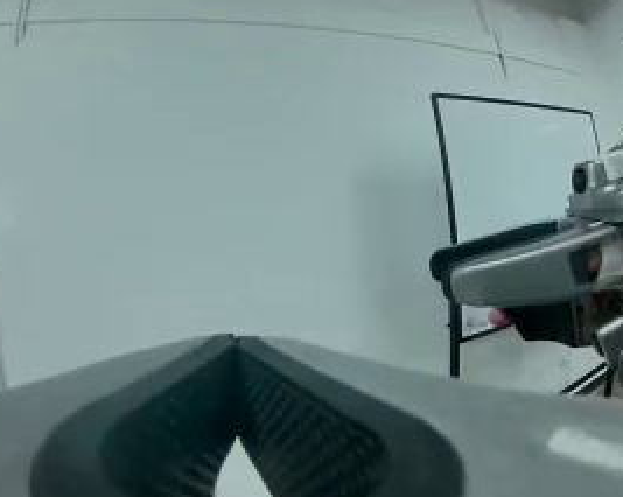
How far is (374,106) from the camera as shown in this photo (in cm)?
146.9

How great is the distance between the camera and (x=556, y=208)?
1464 mm

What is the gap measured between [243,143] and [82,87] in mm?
662

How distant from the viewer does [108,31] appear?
103.6 cm

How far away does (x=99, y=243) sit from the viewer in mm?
1088

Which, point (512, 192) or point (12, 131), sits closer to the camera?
point (12, 131)

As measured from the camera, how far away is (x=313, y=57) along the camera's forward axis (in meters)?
1.358

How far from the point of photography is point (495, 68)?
1767mm

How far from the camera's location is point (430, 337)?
1595 millimetres

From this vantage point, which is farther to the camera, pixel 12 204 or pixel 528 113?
pixel 528 113

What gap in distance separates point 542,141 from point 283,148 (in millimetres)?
1147

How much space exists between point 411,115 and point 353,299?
0.852 metres

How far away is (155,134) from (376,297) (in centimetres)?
108.1

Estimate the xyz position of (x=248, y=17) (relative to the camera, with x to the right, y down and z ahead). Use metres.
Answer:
(-0.233, -0.961, 1.246)

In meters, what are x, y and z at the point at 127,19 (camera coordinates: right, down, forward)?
(-0.710, -0.891, 1.059)

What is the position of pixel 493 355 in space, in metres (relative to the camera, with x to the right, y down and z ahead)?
(0.886, 0.541, 1.726)

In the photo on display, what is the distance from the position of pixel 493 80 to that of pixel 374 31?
768mm

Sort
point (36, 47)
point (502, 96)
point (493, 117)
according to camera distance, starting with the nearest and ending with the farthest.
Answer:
point (36, 47), point (493, 117), point (502, 96)

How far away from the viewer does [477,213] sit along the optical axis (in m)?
1.274

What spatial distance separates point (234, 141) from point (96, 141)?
51.8 cm

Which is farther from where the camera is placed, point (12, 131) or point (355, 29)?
point (355, 29)

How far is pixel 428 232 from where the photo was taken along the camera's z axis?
1575mm

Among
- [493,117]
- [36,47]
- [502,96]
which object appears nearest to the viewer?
[36,47]
